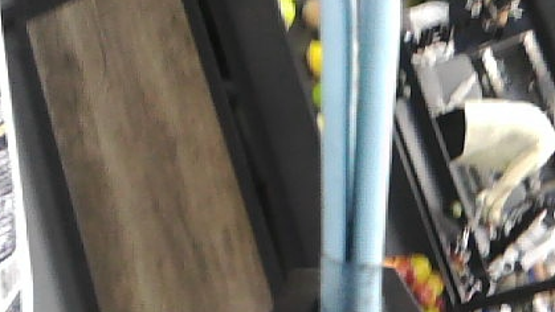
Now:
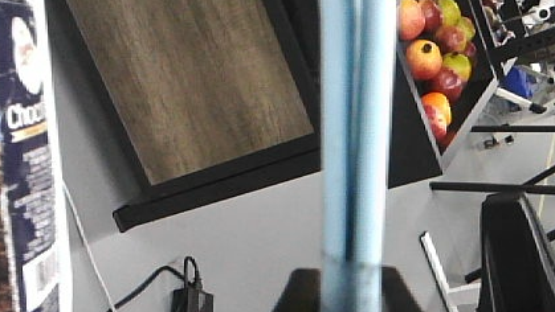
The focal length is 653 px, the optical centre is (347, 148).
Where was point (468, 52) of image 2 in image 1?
[437, 306]
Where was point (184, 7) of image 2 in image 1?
[190, 257]
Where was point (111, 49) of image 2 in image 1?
[117, 290]
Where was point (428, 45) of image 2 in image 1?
hidden
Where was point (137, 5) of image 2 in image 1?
[147, 254]
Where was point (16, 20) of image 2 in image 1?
moved
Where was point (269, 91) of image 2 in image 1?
out of view
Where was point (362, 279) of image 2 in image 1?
moved
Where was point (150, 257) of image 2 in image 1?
out of view
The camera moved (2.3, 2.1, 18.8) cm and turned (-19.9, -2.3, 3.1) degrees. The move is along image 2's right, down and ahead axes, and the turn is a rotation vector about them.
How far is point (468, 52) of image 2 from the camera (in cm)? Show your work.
In image 1: (437, 306)
Lens distortion: small
Without the rotation = (437, 306) rotated by (19.9, 2.3, -3.1) degrees = (464, 71)
Shift in y = 71 − 52 = 19 px
Pixels from centre = 71 − 148 = -77 px
Depth = (focal length × move down − pixels from centre × move ahead) ÷ shift = (653 × 2.1 − (-77) × 18.8) ÷ 19 = (1371.3 − (-1447.6)) ÷ 19 = 2818.9 ÷ 19 = 148.4 cm
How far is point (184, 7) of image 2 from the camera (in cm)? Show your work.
In image 1: (190, 257)
Lens distortion: small
Without the rotation = (190, 257) rotated by (19.9, 2.3, -3.1) degrees = (217, 36)
Shift in x = 217 − 184 = 33 px
Pixels from centre = 217 − 347 = -130 px
Depth = (focal length × move right − pixels from centre × move ahead) ÷ shift = (653 × 2.3 − (-130) × 18.8) ÷ 33 = (1501.9 − (-2444)) ÷ 33 = 3945.9 ÷ 33 = 119.6 cm
